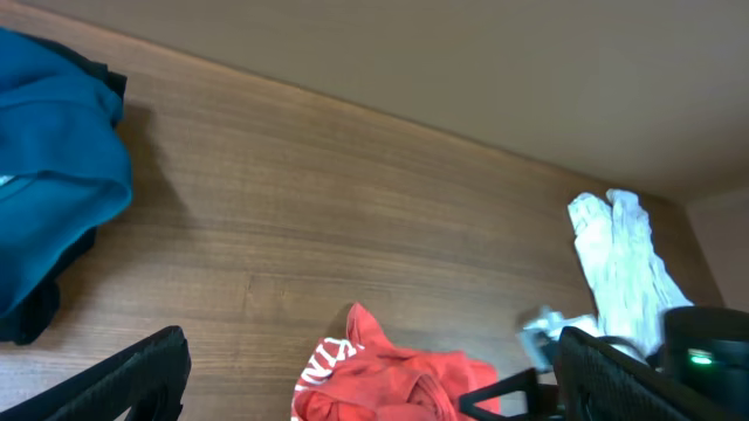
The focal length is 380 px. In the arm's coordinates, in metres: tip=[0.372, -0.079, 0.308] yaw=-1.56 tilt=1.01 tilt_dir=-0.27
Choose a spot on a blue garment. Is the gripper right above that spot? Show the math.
Blue garment: pixel (63, 153)
Going straight down, the gripper lands at: (232, 395)
Error right in the picture ≈ -0.158 m
Error up in the picture ≈ 0.154 m
Picture right, in the arm's axes = (cos(yaw), sin(yaw)) = (cos(-1.56), sin(-1.56)) = (0.011, -1.000)
Picture up, in the arm's axes = (-sin(yaw), cos(yaw)) = (1.000, 0.011)
Move = error right × picture right + error up × picture up = -0.158 × (0.011, -1.000) + 0.154 × (1.000, 0.011) = (0.152, 0.160) m
New position = tip + move = (0.372, -0.079) + (0.152, 0.160) = (0.524, 0.081) m
Distance to move = √(0.152² + 0.160²) = 0.221 m
Lined up (within 0.02 m)? 0.221 ≥ 0.02, so no
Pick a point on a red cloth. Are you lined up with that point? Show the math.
Red cloth: pixel (368, 380)
Going straight down, the gripper lands at: (232, 395)
Error right in the picture ≈ 0.120 m
Error up in the picture ≈ 0.016 m
Picture right, in the arm's axes = (cos(yaw), sin(yaw)) = (cos(-1.56), sin(-1.56)) = (0.011, -1.000)
Picture up, in the arm's axes = (-sin(yaw), cos(yaw)) = (1.000, 0.011)
Move = error right × picture right + error up × picture up = 0.120 × (0.011, -1.000) + 0.016 × (1.000, 0.011) = (0.017, -0.120) m
New position = tip + move = (0.372, -0.079) + (0.017, -0.120) = (0.389, -0.199) m
Distance to move = √(0.017² + (-0.120)²) = 0.121 m
Lined up (within 0.02 m)? 0.121 ≥ 0.02, so no
